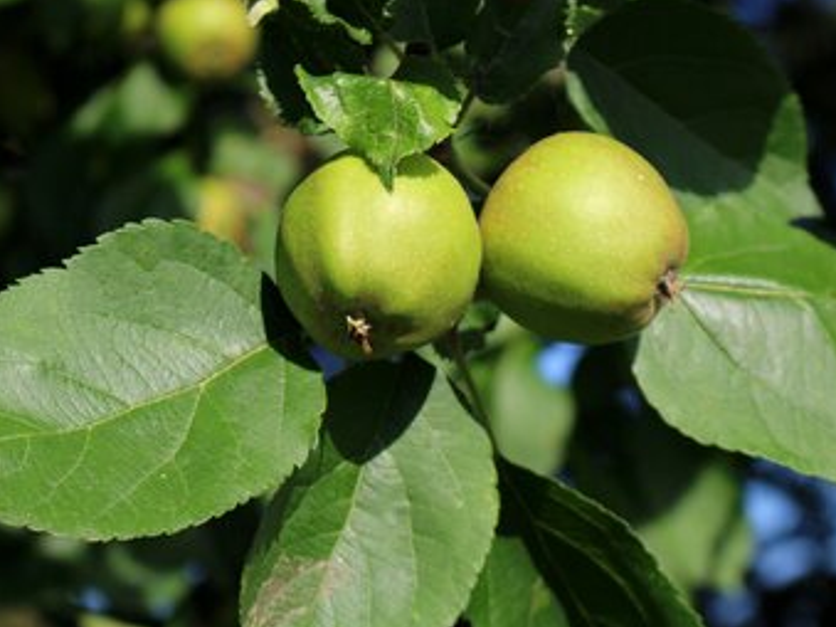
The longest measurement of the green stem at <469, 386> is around 2.6 centimeters.
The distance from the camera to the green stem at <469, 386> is 50.4 centimeters.
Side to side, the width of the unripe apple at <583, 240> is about 4.0 centimeters.
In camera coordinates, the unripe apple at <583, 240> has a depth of 45.4 centimeters.
